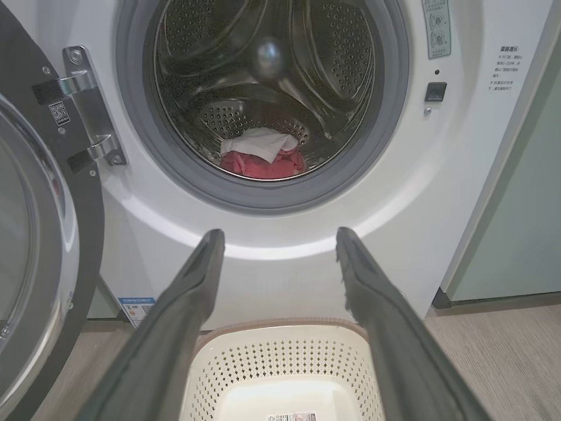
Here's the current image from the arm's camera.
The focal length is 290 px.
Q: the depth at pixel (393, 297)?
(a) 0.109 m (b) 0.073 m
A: (b)
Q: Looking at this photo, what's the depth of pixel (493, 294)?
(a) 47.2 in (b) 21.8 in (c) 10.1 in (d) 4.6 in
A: (b)
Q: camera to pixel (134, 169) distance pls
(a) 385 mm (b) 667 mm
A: (a)
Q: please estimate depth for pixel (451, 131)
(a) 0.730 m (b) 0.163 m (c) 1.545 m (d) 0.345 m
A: (d)
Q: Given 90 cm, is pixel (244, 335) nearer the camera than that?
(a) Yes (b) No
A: (a)
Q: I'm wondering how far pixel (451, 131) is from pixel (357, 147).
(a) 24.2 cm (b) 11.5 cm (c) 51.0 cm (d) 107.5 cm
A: (b)
